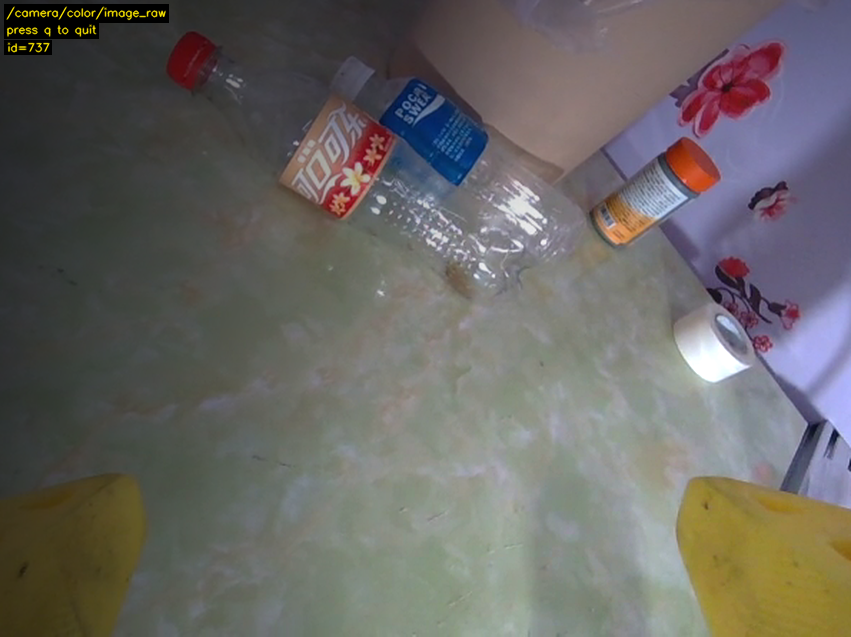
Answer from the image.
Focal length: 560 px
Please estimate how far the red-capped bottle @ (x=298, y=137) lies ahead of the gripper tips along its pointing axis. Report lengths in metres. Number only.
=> 0.248
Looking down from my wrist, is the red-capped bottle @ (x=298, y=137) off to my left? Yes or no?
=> yes
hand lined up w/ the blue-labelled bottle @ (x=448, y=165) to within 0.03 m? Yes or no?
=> no
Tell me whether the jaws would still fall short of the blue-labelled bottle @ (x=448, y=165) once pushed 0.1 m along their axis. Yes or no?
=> yes
